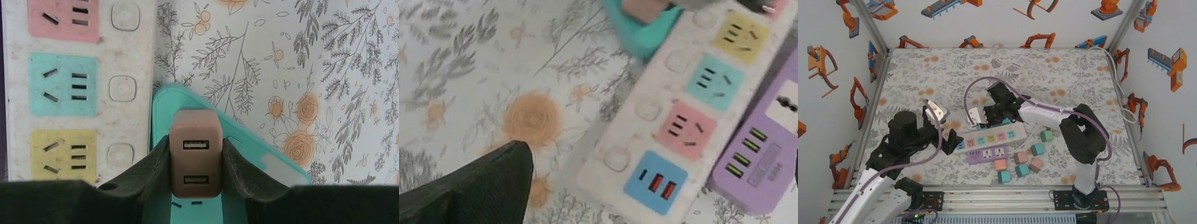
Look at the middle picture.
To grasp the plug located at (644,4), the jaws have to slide left.
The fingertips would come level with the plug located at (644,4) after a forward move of 15.4 centimetres.
